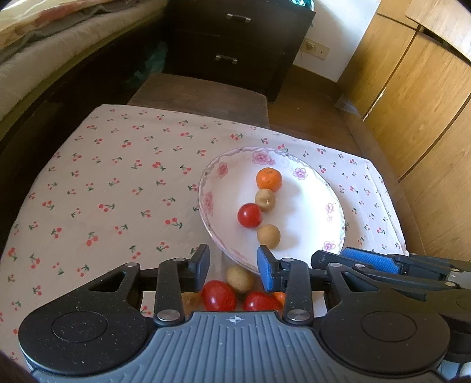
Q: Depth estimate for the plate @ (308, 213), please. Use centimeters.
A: Roughly 28.3 cm from the viewpoint.
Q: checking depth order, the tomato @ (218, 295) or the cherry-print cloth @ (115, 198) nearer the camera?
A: That's the tomato.
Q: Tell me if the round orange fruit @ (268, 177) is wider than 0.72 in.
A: yes
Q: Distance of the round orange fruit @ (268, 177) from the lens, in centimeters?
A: Roughly 26.9 cm.
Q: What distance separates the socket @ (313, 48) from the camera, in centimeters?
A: That's 98.9 cm.
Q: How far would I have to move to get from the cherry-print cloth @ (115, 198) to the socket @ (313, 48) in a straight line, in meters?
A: Close to 1.288 m.
